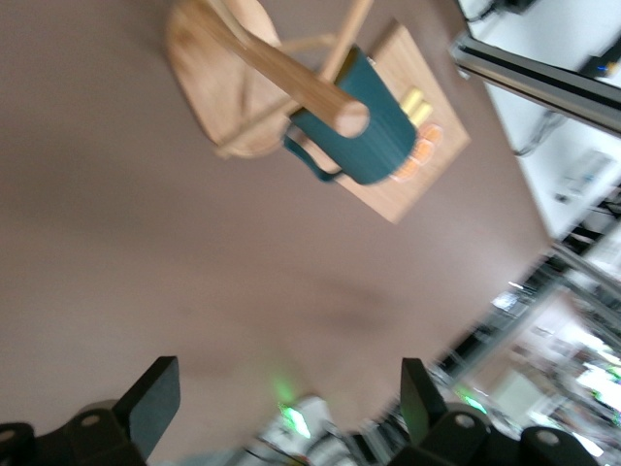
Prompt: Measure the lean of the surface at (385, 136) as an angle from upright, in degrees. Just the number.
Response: 77

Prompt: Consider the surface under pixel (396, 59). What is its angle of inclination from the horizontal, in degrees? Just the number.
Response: 0

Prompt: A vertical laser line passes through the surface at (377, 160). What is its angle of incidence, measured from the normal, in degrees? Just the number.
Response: 23

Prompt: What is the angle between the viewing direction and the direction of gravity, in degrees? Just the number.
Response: 50

